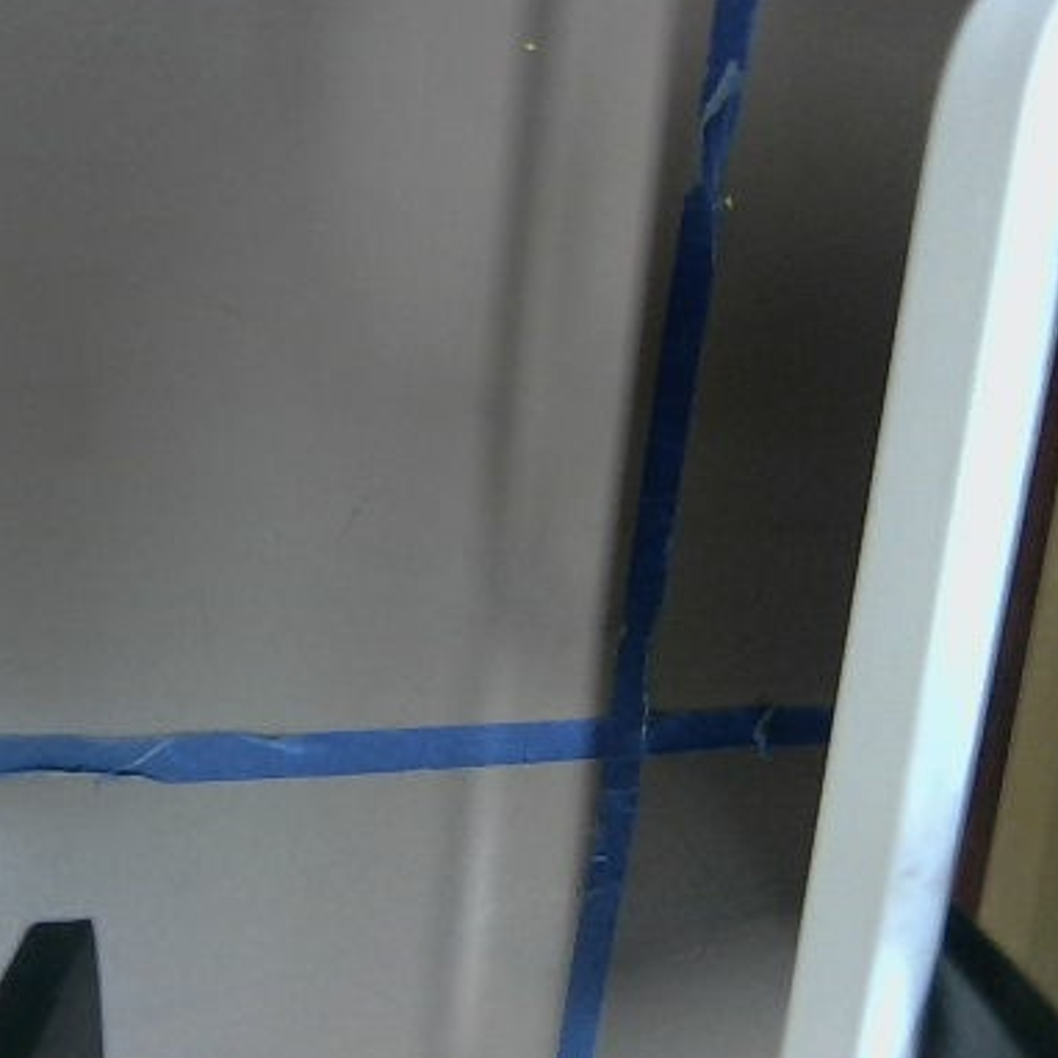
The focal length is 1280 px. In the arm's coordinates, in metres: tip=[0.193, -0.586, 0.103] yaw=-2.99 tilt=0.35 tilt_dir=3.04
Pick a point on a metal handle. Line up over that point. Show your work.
Metal handle: at (954, 505)
Spot straight below the gripper: (264, 666)
Error right in the picture ≈ 0.041 m
Error up in the picture ≈ 0.058 m
Picture right, in the arm's axes = (cos(yaw), sin(yaw)) = (cos(-2.99), sin(-2.99)) = (-0.989, -0.151)
Picture up, in the arm's axes = (-sin(yaw), cos(yaw)) = (0.151, -0.989)
Move = error right × picture right + error up × picture up = 0.041 × (-0.989, -0.151) + 0.058 × (0.151, -0.989) = (-0.032, -0.064) m
Goal = tip + move = (0.193, -0.586) + (-0.032, -0.064) = (0.161, -0.650) m
Length of the move = √((-0.032)² + (-0.064)²) = 0.072 m
Already lined up (within 0.02 m)? 0.072 ≥ 0.02, so no
